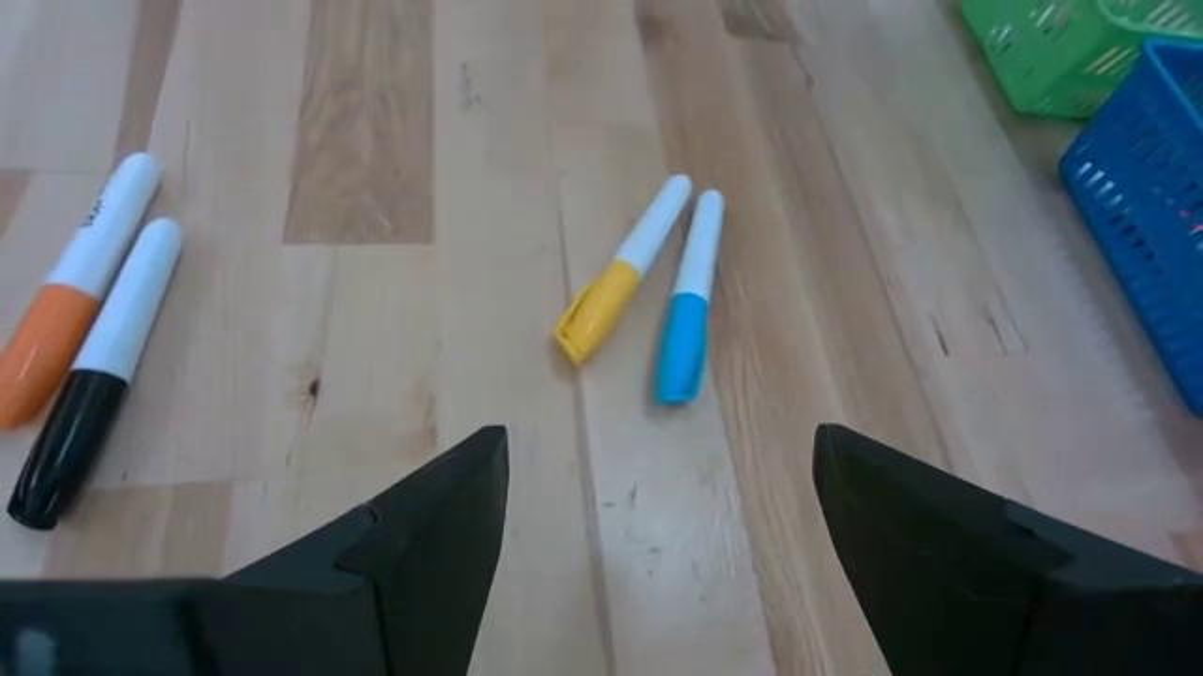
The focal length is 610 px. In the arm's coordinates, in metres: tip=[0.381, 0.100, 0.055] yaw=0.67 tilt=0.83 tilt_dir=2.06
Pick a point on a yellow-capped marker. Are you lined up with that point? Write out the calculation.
Yellow-capped marker: pixel (587, 325)
Spot straight below the gripper: (590, 517)
Offset right in the image ≈ -0.004 m
Offset up in the image ≈ 0.057 m
Image right, in the arm's axes = (cos(yaw), sin(yaw)) = (cos(0.67), sin(0.67)) = (0.784, 0.621)
Image up, in the arm's axes = (-sin(yaw), cos(yaw)) = (-0.621, 0.784)
Move = offset right * image right + offset up * image up = -0.004 * (0.784, 0.621) + 0.057 * (-0.621, 0.784) = (-0.039, 0.042) m
Target = tip + move = (0.381, 0.100) + (-0.039, 0.042) = (0.342, 0.142) m
Length of the move = sqrt((-0.039)^2 + 0.042^2) = 0.057 m
Lined up (within 0.02 m)? 0.057 >= 0.02, so no
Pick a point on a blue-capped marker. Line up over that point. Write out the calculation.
Blue-capped marker: pixel (683, 348)
Spot straight below the gripper: (590, 517)
Offset right in the image ≈ 0.026 m
Offset up in the image ≈ 0.051 m
Image right, in the arm's axes = (cos(yaw), sin(yaw)) = (cos(0.67), sin(0.67)) = (0.784, 0.621)
Image up, in the arm's axes = (-sin(yaw), cos(yaw)) = (-0.621, 0.784)
Move = offset right * image right + offset up * image up = 0.026 * (0.784, 0.621) + 0.051 * (-0.621, 0.784) = (-0.011, 0.056) m
Target = tip + move = (0.381, 0.100) + (-0.011, 0.056) = (0.370, 0.156) m
Length of the move = sqrt((-0.011)^2 + 0.056^2) = 0.057 m
Lined up before the move (within 0.02 m)? 0.057 >= 0.02, so no
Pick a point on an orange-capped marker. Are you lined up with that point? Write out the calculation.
Orange-capped marker: pixel (51, 331)
Spot straight below the gripper: (590, 517)
Offset right in the image ≈ -0.144 m
Offset up in the image ≈ 0.039 m
Image right, in the arm's axes = (cos(yaw), sin(yaw)) = (cos(0.67), sin(0.67)) = (0.784, 0.621)
Image up, in the arm's axes = (-sin(yaw), cos(yaw)) = (-0.621, 0.784)
Move = offset right * image right + offset up * image up = -0.144 * (0.784, 0.621) + 0.039 * (-0.621, 0.784) = (-0.137, -0.059) m
Target = tip + move = (0.381, 0.100) + (-0.137, -0.059) = (0.244, 0.041) m
Length of the move = sqrt((-0.137)^2 + (-0.059)^2) = 0.149 m
Lined up (within 0.02 m)? 0.149 >= 0.02, so no
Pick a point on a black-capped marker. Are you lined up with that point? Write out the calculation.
Black-capped marker: pixel (68, 444)
Spot straight below the gripper: (590, 517)
Offset right in the image ≈ -0.131 m
Offset up in the image ≈ 0.010 m
Image right, in the arm's axes = (cos(yaw), sin(yaw)) = (cos(0.67), sin(0.67)) = (0.784, 0.621)
Image up, in the arm's axes = (-sin(yaw), cos(yaw)) = (-0.621, 0.784)
Move = offset right * image right + offset up * image up = -0.131 * (0.784, 0.621) + 0.010 * (-0.621, 0.784) = (-0.109, -0.074) m
Target = tip + move = (0.381, 0.100) + (-0.109, -0.074) = (0.272, 0.026) m
Length of the move = sqrt((-0.109)^2 + (-0.074)^2) = 0.132 m
Lined up (within 0.02 m)? 0.132 >= 0.02, so no
